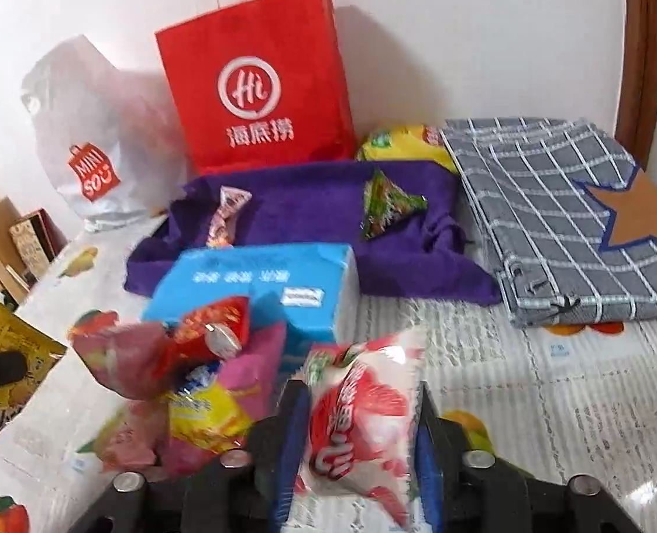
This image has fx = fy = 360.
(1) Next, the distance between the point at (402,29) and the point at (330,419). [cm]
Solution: 52
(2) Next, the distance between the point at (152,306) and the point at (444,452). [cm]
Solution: 24
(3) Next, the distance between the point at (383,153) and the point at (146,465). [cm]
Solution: 43
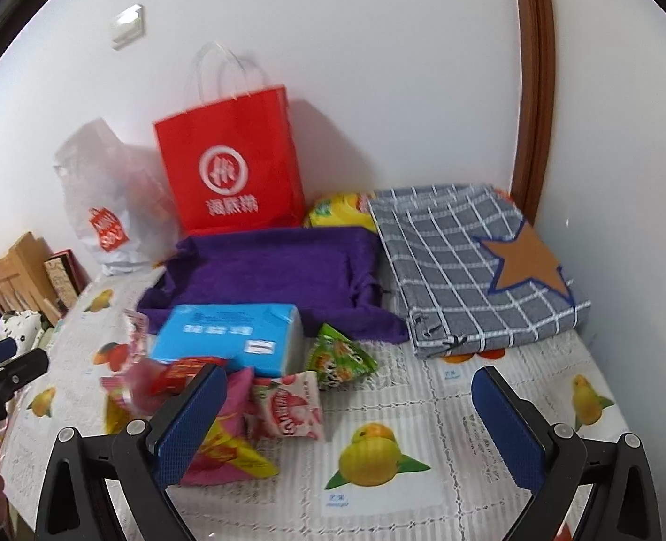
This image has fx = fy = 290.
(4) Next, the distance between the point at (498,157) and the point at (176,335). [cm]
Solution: 65
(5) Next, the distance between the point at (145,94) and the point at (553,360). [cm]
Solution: 82
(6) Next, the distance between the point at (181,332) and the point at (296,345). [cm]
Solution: 13
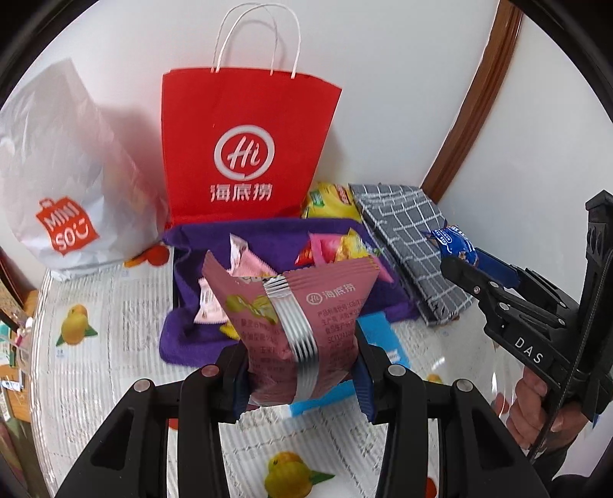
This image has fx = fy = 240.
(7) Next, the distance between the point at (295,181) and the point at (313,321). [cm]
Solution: 31
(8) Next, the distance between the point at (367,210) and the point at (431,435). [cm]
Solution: 40
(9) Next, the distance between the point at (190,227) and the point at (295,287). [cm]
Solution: 31
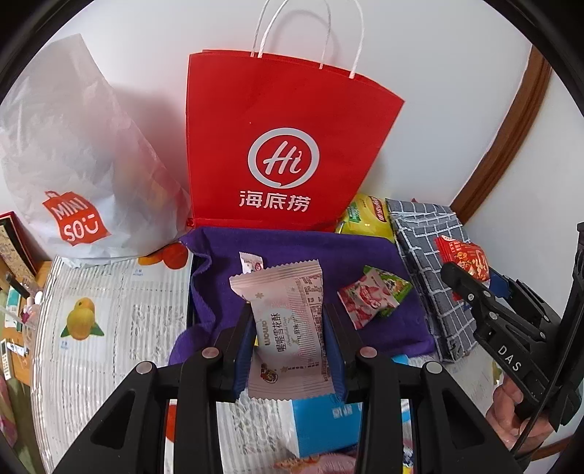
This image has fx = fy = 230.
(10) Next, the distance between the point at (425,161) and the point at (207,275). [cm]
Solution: 50
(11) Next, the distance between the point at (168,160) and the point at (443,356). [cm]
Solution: 56
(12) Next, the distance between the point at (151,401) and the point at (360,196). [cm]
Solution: 45
